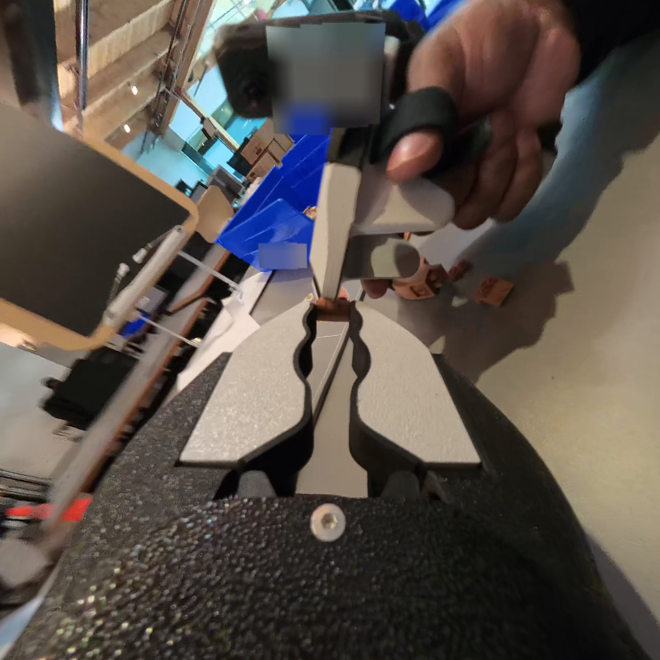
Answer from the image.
Input: Along the viewing direction, how far away is the point at column 632, row 114?
Output: 0.177 m.
Input: what is distance between the point at column 632, row 114 and the point at column 269, row 159
Output: 2.729 m.
Input: How far is the point at column 433, row 440 away from the point at column 609, row 300?
Output: 0.133 m.
Input: Give an estimate of the distance between the point at column 648, row 307 and the point at column 6, row 288.
Output: 0.696 m.
Input: Need depth of the point at column 609, row 300 from the camera.
Output: 0.133 m.
Input: Can you tell me which is farther away, the point at column 582, row 58 or the point at column 269, row 159?
Output: The point at column 269, row 159.
Input: What is the depth separation between the point at column 648, row 307 and the point at column 6, row 288, the farther of the two?
Output: 0.308 m.
Input: Please report the distance between the lens and the point at column 433, row 440.
Output: 0.067 m.
